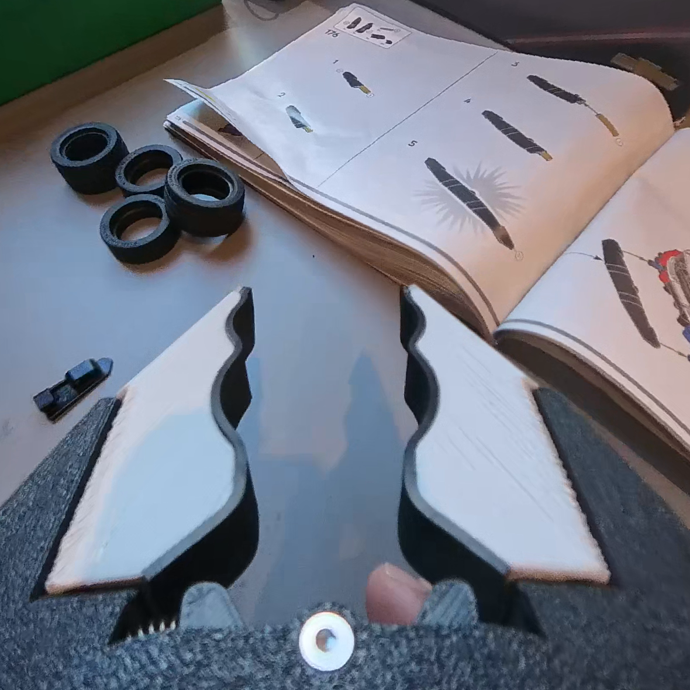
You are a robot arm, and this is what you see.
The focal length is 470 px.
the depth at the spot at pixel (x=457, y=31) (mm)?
364 millimeters

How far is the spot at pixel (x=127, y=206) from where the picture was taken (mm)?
274 millimeters

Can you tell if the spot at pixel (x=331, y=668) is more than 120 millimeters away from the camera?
No

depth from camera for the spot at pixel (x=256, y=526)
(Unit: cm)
8.5 centimeters

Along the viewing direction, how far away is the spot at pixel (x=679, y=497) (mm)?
197 millimeters

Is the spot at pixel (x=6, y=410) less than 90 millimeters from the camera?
No

